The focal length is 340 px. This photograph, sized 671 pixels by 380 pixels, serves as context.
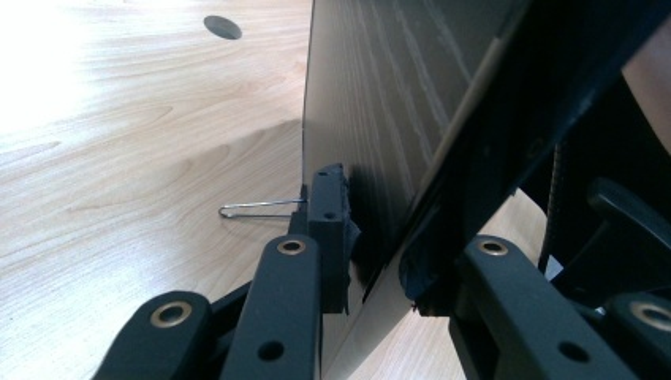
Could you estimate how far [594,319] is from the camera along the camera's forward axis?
0.213ft

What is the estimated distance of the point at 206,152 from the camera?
0.32 metres

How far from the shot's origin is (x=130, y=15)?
380 mm

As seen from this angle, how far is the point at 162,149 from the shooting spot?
0.30 meters

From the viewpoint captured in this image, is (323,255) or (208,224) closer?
(323,255)

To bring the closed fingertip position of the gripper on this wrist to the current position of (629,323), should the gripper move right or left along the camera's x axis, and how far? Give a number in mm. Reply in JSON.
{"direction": "right", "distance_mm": 41}

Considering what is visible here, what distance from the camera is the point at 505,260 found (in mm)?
72

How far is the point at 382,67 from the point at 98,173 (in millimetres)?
261

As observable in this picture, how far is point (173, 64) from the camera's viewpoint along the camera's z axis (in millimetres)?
366

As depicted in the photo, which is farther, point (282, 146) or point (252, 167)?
point (282, 146)

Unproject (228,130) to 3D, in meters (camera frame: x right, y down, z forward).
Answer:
(-0.108, -0.060, 0.347)

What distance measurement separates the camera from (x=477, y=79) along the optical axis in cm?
4.5

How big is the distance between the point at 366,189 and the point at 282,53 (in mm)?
435

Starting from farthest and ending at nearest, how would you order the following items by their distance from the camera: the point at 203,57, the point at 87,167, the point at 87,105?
the point at 203,57
the point at 87,105
the point at 87,167

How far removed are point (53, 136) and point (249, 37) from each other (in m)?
0.28

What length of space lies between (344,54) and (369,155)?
0.09 meters

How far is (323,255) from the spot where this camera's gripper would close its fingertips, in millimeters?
32

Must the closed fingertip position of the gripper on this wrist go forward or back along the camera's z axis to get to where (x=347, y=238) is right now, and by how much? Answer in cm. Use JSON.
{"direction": "back", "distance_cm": 2.3}

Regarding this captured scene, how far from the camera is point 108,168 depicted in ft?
0.88

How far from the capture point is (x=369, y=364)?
27.1 centimetres

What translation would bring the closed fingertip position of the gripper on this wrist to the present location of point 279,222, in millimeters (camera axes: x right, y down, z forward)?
(-60, 22, 197)

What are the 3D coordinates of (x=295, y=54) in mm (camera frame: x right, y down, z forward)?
(-57, -193, 488)

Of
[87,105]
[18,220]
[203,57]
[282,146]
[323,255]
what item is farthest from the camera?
[203,57]

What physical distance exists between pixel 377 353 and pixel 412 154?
0.846ft

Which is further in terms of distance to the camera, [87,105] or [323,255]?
[87,105]

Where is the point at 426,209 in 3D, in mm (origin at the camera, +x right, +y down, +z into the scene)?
(16, 3, 61)

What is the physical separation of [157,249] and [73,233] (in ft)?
0.17
